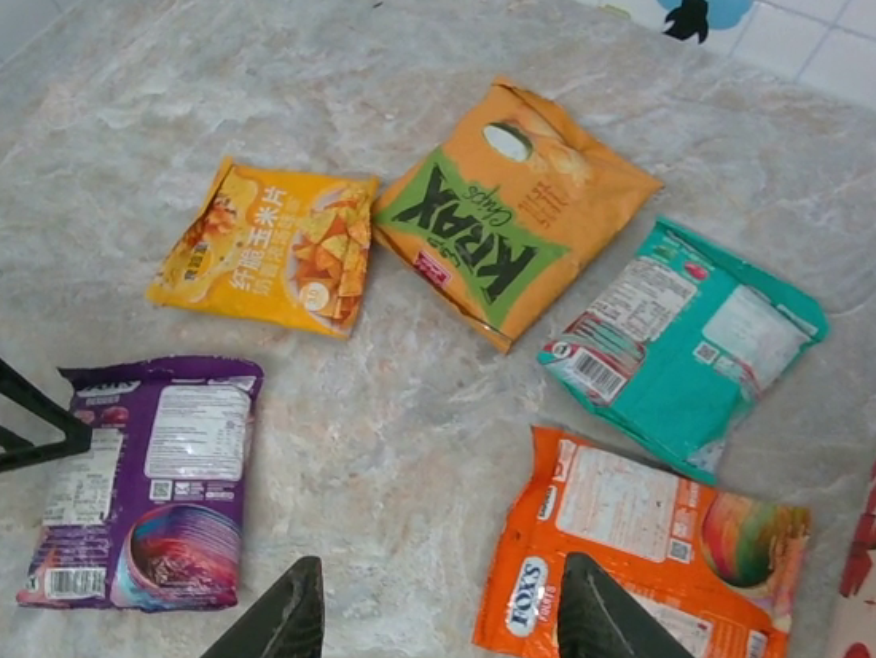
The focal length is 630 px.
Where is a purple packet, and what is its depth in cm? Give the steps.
Pixel: (142, 526)
Endpoints: (126, 608), (155, 359)
Size in the image = √((155 - 126)² + (608 - 359)²) = 251 px
True size ≈ 15.4 cm
Distance from the camera = focal length × true size / size in the image = 630 × 15.4 / 251 = 38.7 cm
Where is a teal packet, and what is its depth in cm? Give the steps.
Pixel: (676, 351)
Endpoints: (610, 285), (758, 398)
Size in the image = √((758 - 610)² + (398 - 285)²) = 186 px
True size ≈ 11.7 cm
Distance from the camera = focal length × true size / size in the image = 630 × 11.7 / 186 = 39.6 cm
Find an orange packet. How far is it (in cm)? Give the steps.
Pixel: (707, 558)
Endpoints: (502, 534), (790, 615)
Size in the image = √((790 - 502)² + (615 - 534)²) = 299 px
True size ≈ 16.2 cm
Distance from the camera = focal length × true size / size in the image = 630 × 16.2 / 299 = 34.1 cm
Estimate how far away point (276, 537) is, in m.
0.390
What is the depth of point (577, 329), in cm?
41.1
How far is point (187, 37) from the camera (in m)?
0.582
